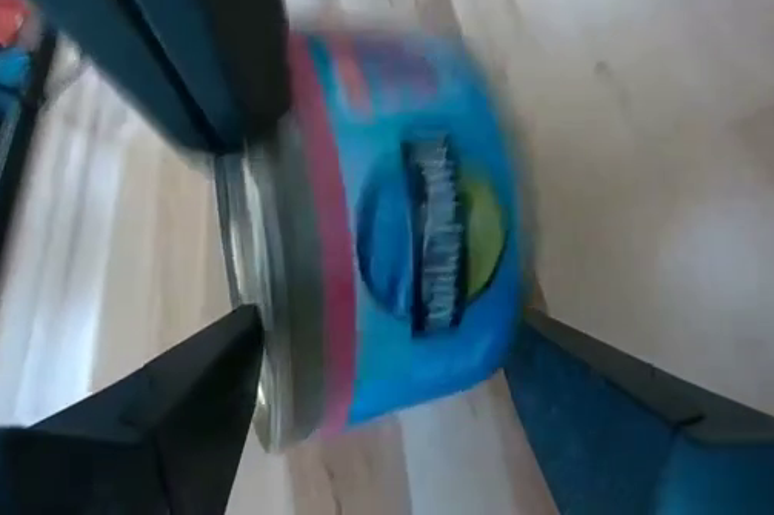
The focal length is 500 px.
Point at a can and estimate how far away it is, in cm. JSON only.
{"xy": [374, 240], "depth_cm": 8.4}
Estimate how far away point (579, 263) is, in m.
0.115
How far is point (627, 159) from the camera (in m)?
0.115
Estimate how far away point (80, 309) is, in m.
0.280
